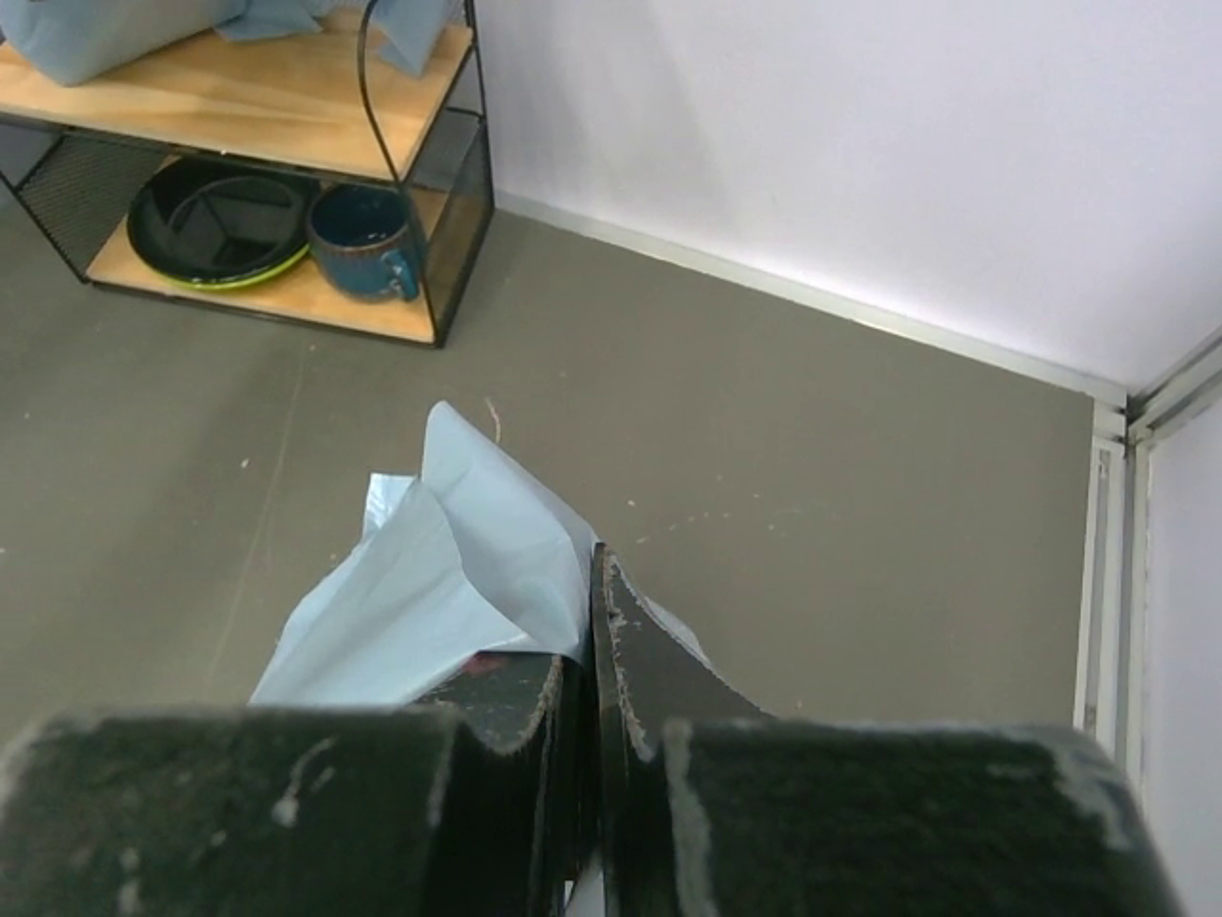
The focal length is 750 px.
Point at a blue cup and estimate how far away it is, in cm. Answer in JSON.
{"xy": [358, 224], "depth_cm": 55.0}
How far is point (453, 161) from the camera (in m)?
0.58
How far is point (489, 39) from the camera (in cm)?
56.9
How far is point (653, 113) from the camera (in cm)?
57.5
